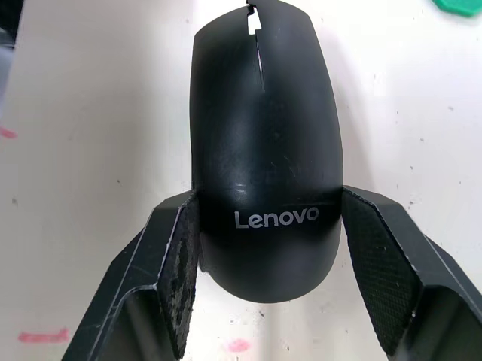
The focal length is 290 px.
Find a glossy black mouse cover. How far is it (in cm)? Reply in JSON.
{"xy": [266, 142], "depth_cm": 9.1}
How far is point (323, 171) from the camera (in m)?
0.093
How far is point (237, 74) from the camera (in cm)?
9.7
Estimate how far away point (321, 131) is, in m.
0.097
